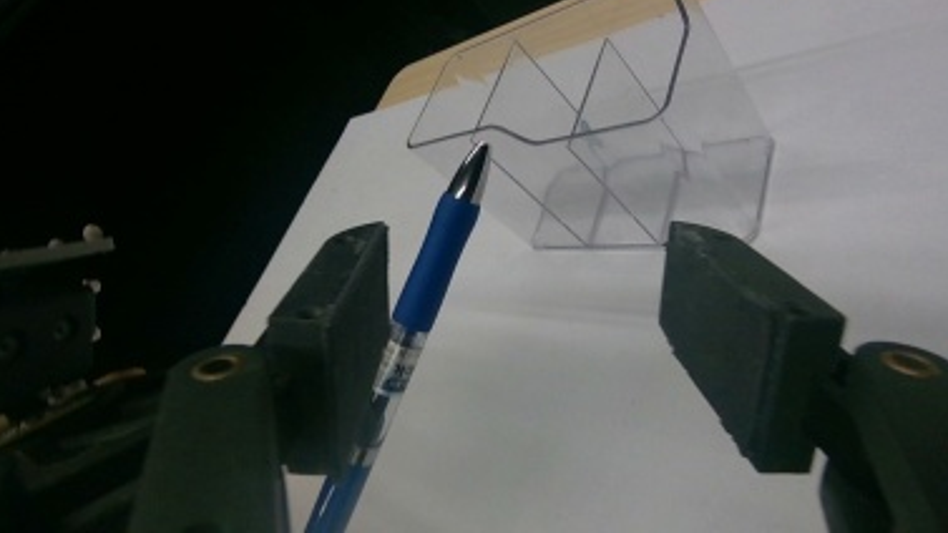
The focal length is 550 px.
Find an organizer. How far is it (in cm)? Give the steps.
Location: (549, 84)
Opposite edges: (532, 19), (637, 245)
Span in pixels = √((637 − 532)² + (245 − 19)²) = 249 px
Real span ≈ 11.4 cm
Depth = focal length × real span / span in pixels = 550 × 11.4 / 249 = 25.2 cm
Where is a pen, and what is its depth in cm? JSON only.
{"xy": [456, 209], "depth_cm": 14.5}
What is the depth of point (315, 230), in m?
0.540
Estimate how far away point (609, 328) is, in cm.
25.3
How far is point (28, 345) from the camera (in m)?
0.173
